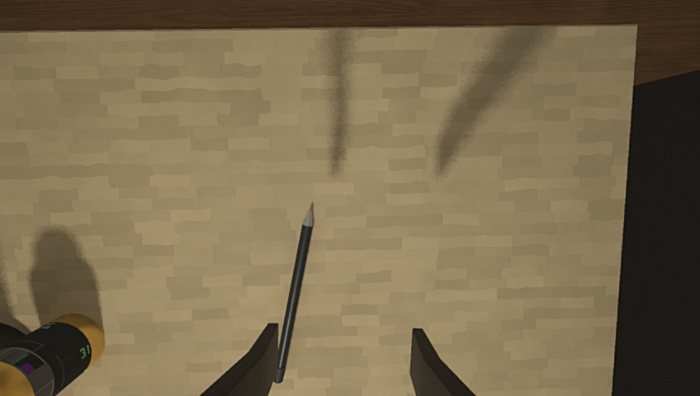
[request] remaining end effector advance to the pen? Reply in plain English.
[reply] Estimated 10.4 cm.
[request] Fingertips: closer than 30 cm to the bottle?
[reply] yes
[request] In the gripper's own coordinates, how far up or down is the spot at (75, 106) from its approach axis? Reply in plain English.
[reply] I'd say 12.7 cm up.
